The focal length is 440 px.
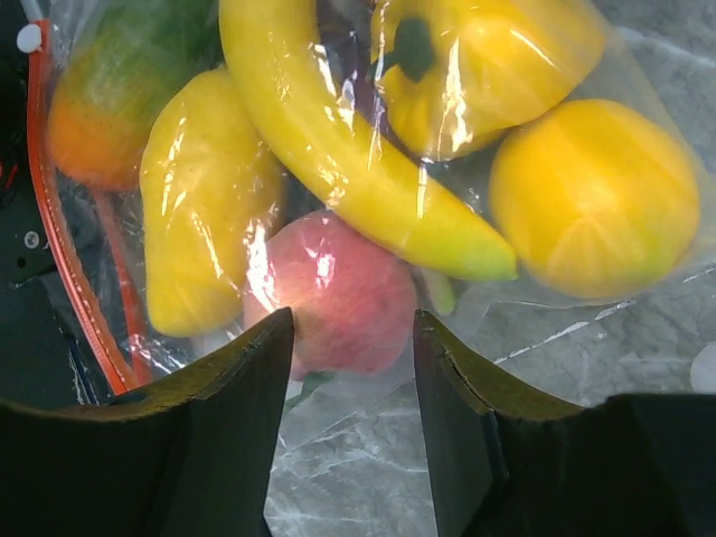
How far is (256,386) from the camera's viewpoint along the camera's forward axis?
103 millimetres

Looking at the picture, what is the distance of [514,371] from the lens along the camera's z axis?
0.209m

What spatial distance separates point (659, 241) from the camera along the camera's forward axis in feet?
0.440

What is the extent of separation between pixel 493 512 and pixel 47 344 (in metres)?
0.277

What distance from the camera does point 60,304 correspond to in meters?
0.252

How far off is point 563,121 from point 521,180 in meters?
0.023

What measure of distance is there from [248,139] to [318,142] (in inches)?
1.26

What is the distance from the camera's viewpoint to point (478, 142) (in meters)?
0.150

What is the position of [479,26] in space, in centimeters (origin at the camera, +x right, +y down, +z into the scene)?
(3.5, -7.5, 13.6)

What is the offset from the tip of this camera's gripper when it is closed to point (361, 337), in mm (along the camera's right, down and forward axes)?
(4, 7, 6)

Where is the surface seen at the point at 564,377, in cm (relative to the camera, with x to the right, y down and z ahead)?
(9.2, 5.2, 20.5)

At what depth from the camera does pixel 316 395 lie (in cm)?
22.8

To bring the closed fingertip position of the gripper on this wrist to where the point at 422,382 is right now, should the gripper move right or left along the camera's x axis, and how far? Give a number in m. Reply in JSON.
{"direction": "right", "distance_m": 0.021}

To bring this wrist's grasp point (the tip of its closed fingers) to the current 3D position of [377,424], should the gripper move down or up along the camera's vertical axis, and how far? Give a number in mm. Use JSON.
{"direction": "down", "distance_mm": 61}

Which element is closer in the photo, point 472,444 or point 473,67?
point 472,444

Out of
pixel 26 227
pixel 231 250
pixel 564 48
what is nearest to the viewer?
pixel 564 48

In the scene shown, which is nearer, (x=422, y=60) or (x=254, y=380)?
(x=254, y=380)

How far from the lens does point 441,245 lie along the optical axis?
15.1 centimetres

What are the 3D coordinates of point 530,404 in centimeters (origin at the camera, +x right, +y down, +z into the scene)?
(2.7, 2.3, 7.2)

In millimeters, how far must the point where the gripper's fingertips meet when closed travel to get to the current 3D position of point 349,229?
32

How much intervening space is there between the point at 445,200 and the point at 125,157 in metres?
0.141

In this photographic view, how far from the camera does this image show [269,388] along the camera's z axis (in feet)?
0.382

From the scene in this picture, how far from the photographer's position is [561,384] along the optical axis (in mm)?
205

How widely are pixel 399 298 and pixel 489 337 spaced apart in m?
0.075

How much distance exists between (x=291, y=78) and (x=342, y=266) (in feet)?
0.219

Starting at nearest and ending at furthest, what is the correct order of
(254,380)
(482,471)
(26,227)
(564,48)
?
(482,471), (254,380), (564,48), (26,227)

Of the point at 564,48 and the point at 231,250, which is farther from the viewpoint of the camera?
the point at 231,250
